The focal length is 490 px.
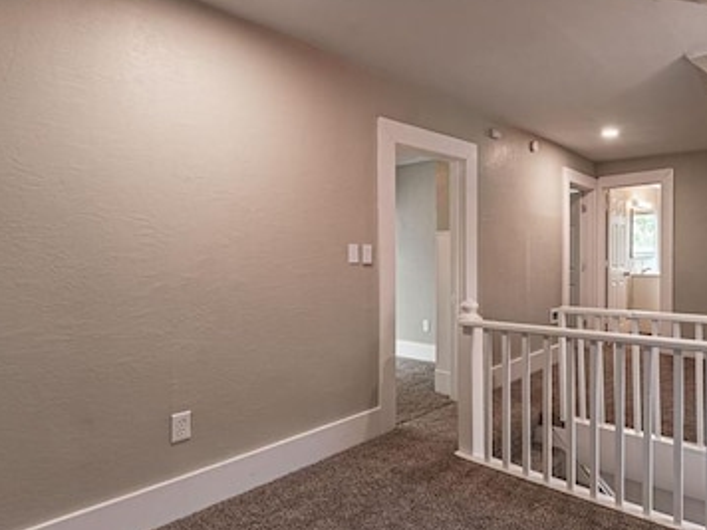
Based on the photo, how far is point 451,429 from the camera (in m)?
2.97

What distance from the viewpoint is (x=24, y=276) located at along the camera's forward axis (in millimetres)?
1966

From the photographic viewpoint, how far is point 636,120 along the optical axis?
337 cm

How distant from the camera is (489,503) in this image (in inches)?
80.9

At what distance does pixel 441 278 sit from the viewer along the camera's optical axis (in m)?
3.87

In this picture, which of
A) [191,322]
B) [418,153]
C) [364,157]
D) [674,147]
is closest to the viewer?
[191,322]

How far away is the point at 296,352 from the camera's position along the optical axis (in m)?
2.64

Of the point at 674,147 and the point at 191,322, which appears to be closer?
the point at 191,322

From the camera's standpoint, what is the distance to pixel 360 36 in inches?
95.4

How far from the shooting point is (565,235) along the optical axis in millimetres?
4532

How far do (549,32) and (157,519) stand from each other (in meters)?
2.71

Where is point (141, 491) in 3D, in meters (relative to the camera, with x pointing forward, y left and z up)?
(2.21, 0.78, -0.89)

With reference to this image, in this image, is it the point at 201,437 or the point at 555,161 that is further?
the point at 555,161

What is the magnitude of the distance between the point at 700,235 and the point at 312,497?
439 centimetres

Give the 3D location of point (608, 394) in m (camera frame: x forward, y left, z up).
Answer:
(3.45, -2.00, -1.01)

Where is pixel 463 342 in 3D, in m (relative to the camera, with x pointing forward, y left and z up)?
(2.52, -0.61, -0.41)

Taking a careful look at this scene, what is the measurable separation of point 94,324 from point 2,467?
1.66 ft

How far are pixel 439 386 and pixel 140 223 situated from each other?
257 centimetres

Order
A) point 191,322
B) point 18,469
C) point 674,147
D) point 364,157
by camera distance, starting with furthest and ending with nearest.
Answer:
point 674,147 → point 364,157 → point 191,322 → point 18,469

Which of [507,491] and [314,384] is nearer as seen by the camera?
[507,491]

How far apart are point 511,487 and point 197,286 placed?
5.48 ft

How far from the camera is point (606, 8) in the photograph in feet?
6.02

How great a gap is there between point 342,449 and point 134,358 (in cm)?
119
